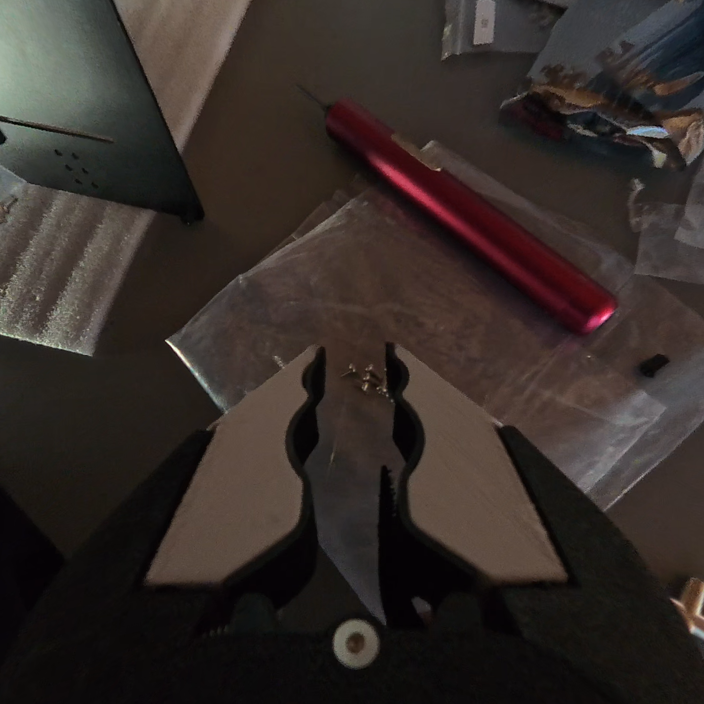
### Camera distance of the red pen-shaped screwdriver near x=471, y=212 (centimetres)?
The red pen-shaped screwdriver near x=471, y=212 sits about 17.6 cm away.

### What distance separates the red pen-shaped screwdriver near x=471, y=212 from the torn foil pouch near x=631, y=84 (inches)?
Straight line: 3.3 in.

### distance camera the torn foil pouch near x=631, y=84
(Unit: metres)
It's 0.177 m away.

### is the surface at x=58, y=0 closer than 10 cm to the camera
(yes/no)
no

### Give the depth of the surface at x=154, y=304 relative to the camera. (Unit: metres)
It's roughly 0.209 m from the lens.

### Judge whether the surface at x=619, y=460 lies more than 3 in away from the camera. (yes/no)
yes

